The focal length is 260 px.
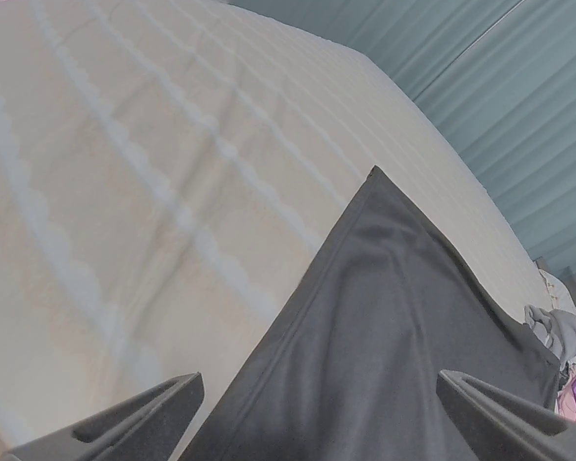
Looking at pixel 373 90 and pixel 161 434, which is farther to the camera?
pixel 373 90

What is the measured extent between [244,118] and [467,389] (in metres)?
0.285

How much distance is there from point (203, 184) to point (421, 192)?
0.384m

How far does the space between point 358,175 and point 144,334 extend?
292mm

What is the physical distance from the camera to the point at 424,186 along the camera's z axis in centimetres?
45.3

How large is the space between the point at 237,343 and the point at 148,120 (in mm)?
189

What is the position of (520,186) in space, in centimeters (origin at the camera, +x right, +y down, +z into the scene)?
(134.5, -29.5, 112.5)

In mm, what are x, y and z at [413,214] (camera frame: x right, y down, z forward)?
(172, -25, 325)

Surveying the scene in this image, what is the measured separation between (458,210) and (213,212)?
55.3 cm

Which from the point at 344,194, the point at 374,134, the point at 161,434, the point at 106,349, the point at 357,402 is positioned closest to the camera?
the point at 161,434

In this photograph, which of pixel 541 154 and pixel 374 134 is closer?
pixel 374 134

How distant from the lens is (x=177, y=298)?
0.140 metres

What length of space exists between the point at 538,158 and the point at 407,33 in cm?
103.0

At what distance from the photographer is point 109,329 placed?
0.113m

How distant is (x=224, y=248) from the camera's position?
0.568ft

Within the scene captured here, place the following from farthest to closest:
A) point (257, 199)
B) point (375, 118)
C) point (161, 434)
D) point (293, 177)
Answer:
point (375, 118), point (293, 177), point (257, 199), point (161, 434)

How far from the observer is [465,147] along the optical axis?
124.6cm

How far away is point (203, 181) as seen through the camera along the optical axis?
0.634 ft

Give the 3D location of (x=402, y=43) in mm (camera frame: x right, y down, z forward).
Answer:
(618, -1098, 1199)

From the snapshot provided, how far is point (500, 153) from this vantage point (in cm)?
113.1

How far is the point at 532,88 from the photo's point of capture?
88.4cm

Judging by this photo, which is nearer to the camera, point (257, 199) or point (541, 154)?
point (257, 199)

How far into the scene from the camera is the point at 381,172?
347 mm
